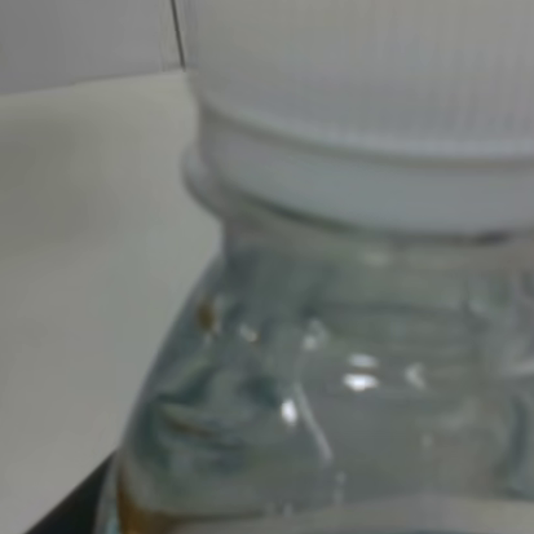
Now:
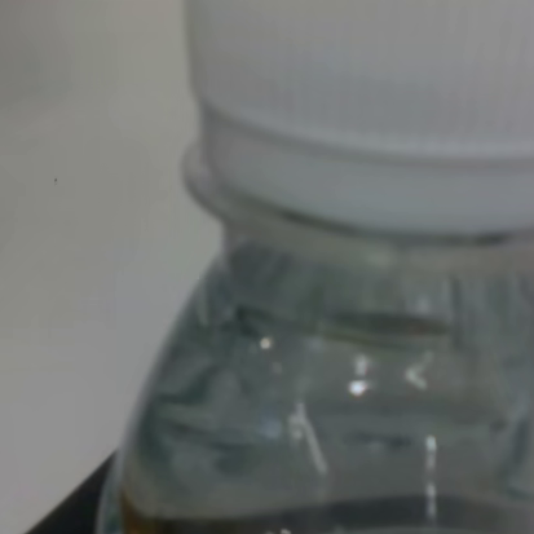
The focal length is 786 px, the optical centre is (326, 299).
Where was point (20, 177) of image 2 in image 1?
[85, 307]
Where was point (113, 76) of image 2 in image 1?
[162, 213]
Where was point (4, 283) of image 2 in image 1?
[76, 403]
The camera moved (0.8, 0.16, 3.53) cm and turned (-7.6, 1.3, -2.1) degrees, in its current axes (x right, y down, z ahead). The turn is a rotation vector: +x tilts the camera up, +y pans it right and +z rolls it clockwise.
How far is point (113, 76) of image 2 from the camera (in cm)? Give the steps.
Same point in image 1: (162, 213)
Lens distortion: small
Corrected for the turn = (162, 213) rotated by (7.6, -1.3, 2.1) degrees = (144, 98)
Parallax in x = 144 - 113 = 31 px
Pixels from centre = 144 - 326 = -182 px
Depth = (focal length · move right - pixels from centre · move ahead) / parallax = (786 · 0.8 - (-182) · 3.53) / 31 = (628.8 - (-642.46)) / 31 = 1271.26 / 31 = 41.0 cm
